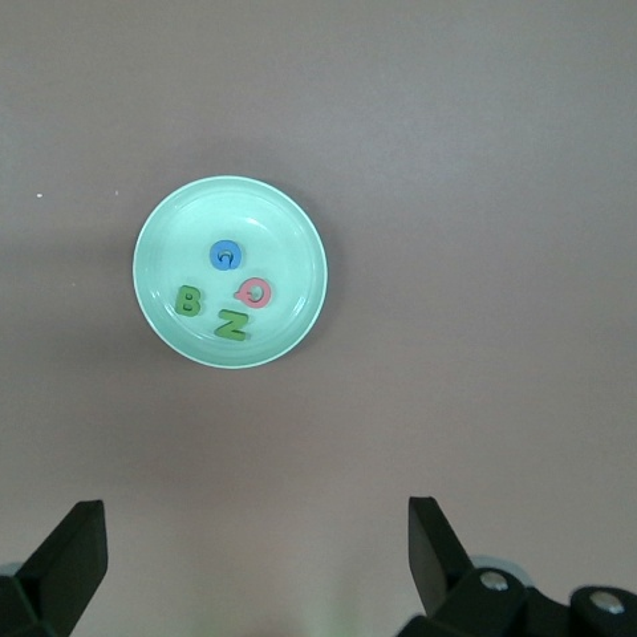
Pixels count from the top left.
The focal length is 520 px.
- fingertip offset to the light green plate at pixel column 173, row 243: left: 109 millimetres, up: 96 millimetres, forward: 389 millimetres
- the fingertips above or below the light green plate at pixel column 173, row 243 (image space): below
